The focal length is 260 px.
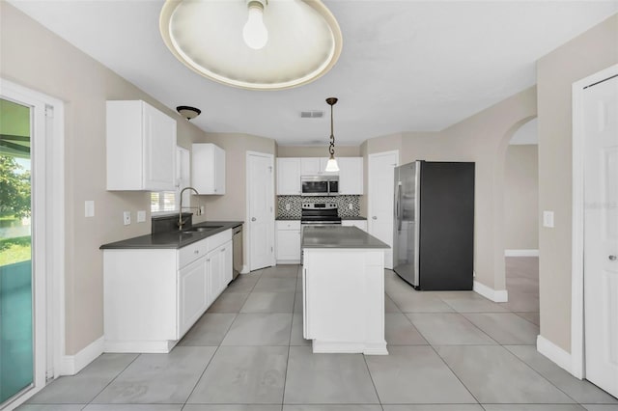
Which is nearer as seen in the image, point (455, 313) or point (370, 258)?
point (370, 258)

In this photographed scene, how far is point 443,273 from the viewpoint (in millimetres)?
3623

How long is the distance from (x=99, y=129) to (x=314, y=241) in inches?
81.7

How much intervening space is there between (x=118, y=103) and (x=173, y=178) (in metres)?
0.80

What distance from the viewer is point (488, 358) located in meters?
2.09

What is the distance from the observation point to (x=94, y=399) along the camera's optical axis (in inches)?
65.9

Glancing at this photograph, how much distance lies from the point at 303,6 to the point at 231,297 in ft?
10.9

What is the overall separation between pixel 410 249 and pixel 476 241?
0.88 metres

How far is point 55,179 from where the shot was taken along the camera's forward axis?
1874 millimetres

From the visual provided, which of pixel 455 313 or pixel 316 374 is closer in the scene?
pixel 316 374

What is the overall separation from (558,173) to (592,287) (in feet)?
2.81

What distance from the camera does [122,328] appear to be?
219cm

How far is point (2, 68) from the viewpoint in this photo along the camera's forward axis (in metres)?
1.49

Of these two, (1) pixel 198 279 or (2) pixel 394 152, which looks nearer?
(1) pixel 198 279

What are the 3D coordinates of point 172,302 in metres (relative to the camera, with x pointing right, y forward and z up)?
(-1.16, 2.19, -0.83)

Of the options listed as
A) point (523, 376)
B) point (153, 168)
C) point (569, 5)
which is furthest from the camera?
point (153, 168)

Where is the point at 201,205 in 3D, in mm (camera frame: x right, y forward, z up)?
(-1794, 4281, 8)

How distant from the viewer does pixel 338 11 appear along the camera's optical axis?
1.58 metres

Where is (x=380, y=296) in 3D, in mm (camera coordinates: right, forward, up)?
(606, 2164, -769)

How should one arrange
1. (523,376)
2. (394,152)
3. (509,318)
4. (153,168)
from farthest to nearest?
(394,152), (509,318), (153,168), (523,376)

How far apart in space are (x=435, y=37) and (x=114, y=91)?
2721mm

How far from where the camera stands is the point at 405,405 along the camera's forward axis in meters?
1.61

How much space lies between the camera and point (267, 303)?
320cm
